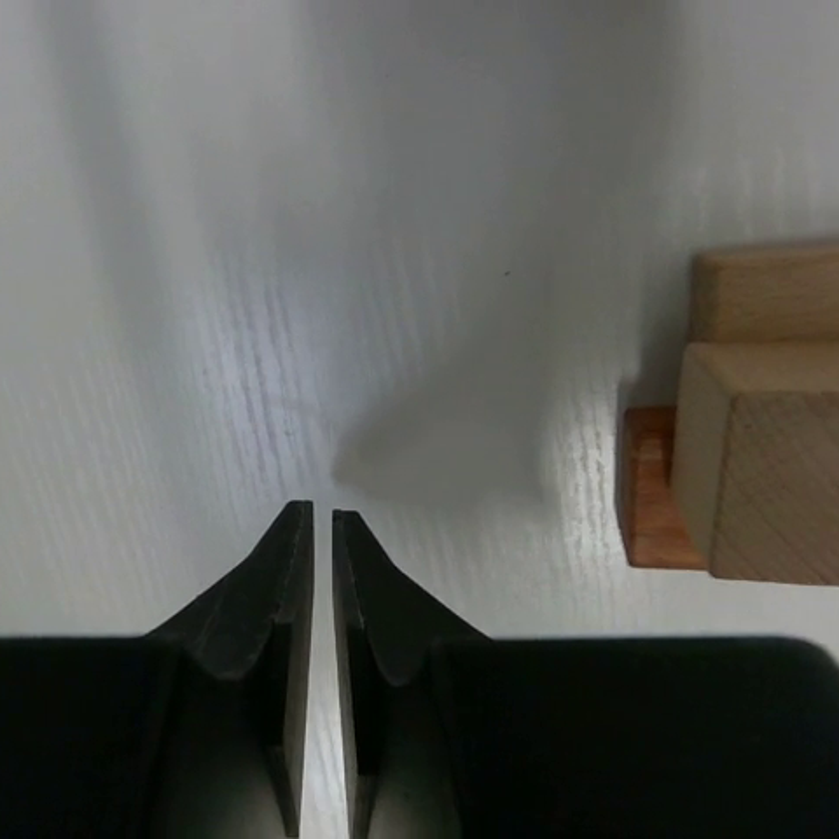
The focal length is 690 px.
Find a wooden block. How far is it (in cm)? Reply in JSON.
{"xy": [799, 292], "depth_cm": 11.4}
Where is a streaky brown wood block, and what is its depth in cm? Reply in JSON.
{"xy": [656, 537], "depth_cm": 13.2}
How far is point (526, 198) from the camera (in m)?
0.131
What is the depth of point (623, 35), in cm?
11.8
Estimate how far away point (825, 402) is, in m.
0.091
